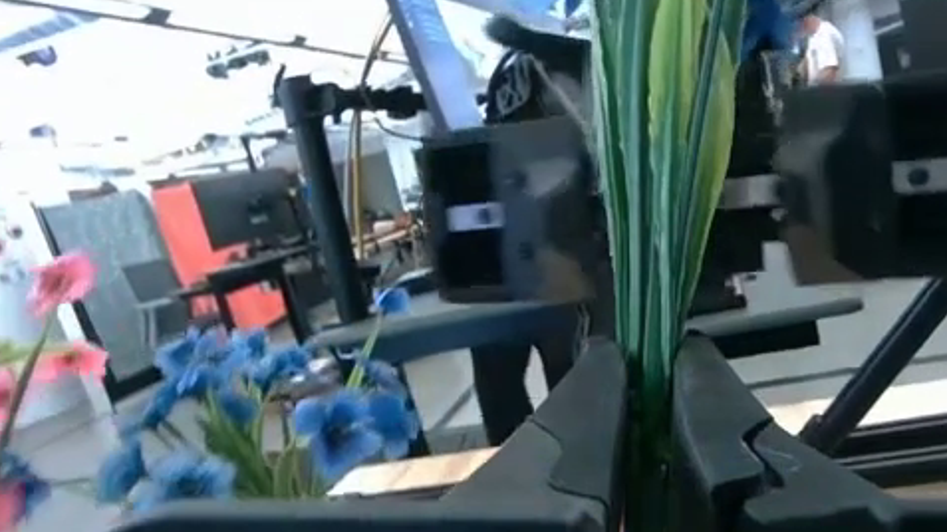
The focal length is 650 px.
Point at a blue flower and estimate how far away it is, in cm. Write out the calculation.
Location: (330, 417)
Edges: (321, 397), (356, 464)
Size in pixels = √((356 − 321)² + (464 − 397)²) = 76 px
True size ≈ 3.0 cm
Depth = focal length × true size / size in pixels = 650 × 3.0 / 76 = 25.7 cm
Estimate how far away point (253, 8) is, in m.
3.896
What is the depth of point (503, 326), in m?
0.929
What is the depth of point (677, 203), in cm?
10.8
